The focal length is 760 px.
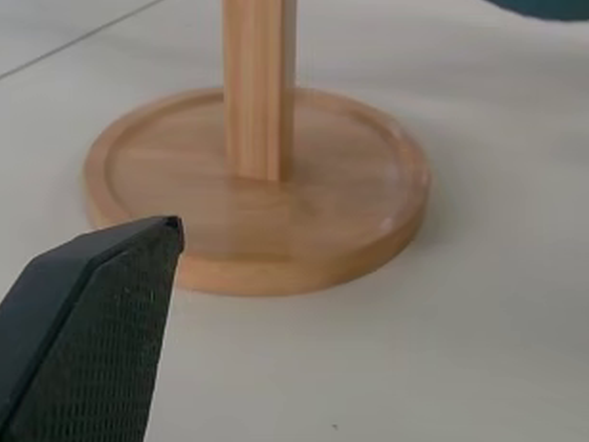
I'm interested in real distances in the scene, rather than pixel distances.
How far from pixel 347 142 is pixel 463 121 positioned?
7.0cm

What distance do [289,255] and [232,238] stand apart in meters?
0.020

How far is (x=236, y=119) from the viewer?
25.8 cm

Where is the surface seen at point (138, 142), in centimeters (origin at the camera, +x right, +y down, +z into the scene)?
(-5.7, -3.0, 28.9)

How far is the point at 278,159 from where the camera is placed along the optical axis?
26.4 centimetres

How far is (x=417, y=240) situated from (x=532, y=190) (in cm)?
6.1

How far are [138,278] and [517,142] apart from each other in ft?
0.862

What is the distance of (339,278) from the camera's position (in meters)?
0.242

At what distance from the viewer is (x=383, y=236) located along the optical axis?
0.812 feet

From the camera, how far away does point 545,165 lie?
1.011ft

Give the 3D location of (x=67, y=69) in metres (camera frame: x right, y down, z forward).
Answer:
(-0.104, -0.071, 0.360)

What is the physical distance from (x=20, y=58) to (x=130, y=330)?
316mm

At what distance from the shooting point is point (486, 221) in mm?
276

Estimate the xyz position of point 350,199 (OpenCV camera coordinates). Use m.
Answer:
(0.020, -0.008, 0.264)

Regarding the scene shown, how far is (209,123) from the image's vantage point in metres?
0.303

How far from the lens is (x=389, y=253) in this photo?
0.828 ft

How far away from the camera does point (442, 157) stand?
12.23 inches

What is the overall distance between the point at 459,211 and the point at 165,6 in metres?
0.233
